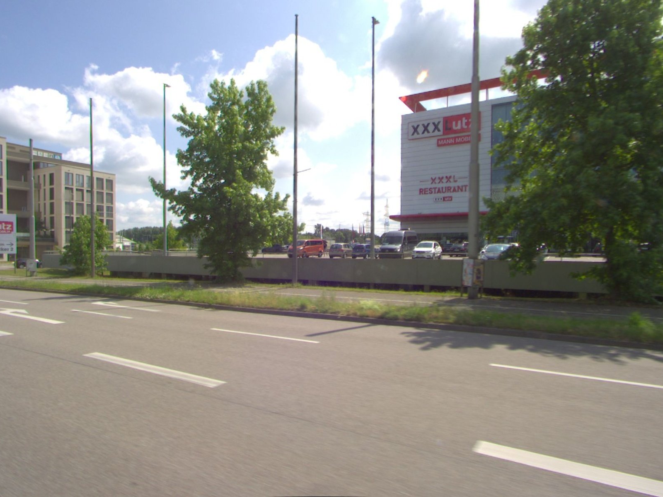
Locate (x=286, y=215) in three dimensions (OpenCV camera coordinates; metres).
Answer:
(-2.26, -1.56, 19.96)

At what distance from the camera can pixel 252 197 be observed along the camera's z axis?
1859cm

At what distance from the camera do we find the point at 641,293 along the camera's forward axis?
38.8ft

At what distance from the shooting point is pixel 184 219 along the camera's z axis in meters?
20.1

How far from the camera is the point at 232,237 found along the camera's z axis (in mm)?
20560

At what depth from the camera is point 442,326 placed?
30.0 feet

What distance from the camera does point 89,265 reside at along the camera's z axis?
2803cm

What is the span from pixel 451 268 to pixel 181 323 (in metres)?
14.3

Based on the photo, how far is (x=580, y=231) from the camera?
1392cm

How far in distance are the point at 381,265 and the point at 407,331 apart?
1327 cm

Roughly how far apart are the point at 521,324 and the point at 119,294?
46.3 feet

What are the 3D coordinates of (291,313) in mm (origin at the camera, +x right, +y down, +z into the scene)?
(-1113, 1737, 11227)

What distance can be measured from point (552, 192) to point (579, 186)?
4.24 feet

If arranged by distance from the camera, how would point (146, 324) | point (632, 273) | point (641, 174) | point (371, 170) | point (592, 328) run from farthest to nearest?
1. point (371, 170)
2. point (641, 174)
3. point (632, 273)
4. point (146, 324)
5. point (592, 328)

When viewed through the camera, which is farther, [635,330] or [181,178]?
[181,178]

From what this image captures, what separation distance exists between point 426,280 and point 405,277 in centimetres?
111

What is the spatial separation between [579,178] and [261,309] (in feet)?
32.5

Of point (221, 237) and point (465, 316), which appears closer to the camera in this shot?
point (465, 316)

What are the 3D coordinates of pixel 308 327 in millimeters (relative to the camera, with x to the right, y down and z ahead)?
(-537, 1727, 9231)

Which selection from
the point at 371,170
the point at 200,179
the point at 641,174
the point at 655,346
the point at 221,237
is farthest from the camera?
the point at 371,170

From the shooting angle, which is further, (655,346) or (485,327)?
(485,327)

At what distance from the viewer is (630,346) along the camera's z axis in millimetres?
7464

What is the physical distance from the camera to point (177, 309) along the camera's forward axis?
1205cm
